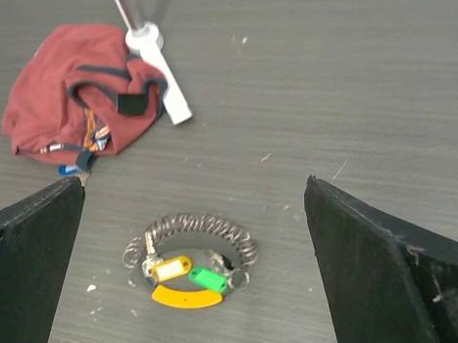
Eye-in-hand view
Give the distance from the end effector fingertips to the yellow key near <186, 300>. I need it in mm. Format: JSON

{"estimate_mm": 321}

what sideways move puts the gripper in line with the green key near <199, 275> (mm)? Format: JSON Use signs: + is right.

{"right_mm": 4}

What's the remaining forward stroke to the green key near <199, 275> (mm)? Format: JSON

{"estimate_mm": 81}

